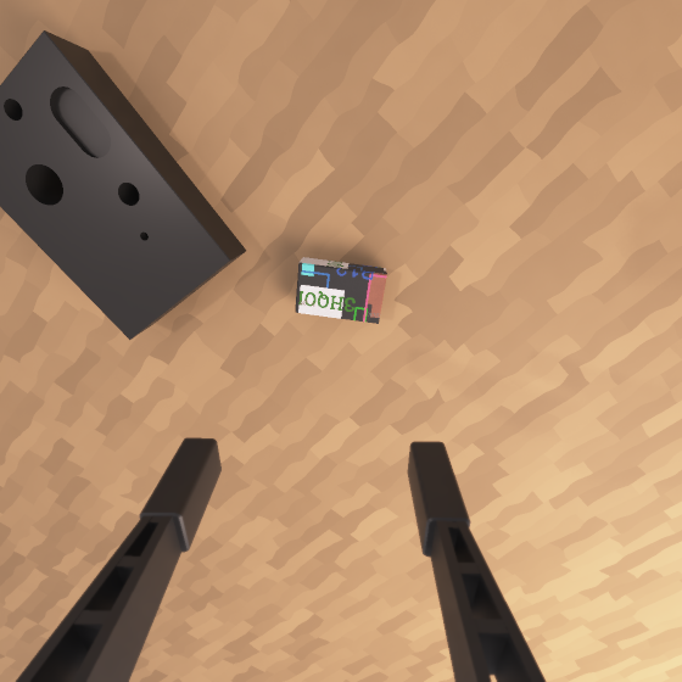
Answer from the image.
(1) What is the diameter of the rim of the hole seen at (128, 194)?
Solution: 1.2 centimetres.
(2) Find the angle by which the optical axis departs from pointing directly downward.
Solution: 23°.
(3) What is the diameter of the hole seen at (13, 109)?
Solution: 0.9 centimetres.
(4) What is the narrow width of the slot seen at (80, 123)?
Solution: 1.8 centimetres.
